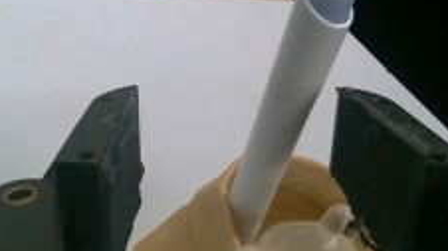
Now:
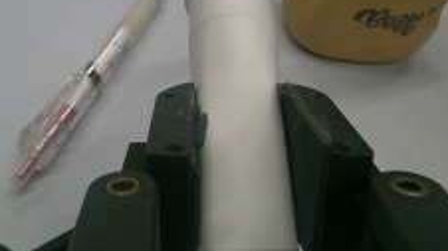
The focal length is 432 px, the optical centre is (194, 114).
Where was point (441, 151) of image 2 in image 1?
out of view
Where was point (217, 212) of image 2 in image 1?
moved
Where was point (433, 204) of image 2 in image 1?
on the gripper
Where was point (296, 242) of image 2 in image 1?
on the gripper
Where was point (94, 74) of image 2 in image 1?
out of view
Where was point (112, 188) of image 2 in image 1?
on the gripper
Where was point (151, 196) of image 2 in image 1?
on the gripper
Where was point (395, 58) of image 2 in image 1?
out of view
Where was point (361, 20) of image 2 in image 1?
out of view
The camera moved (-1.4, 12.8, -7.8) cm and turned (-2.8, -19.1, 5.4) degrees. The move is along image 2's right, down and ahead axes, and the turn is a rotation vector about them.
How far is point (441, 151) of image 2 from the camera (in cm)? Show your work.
Same point in image 1: out of view, so can't triangulate
Estimated depth ≈ 20.3 cm
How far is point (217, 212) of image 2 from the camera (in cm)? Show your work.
Same point in image 1: it moved, so can't triangulate
Estimated depth ≈ 7.9 cm
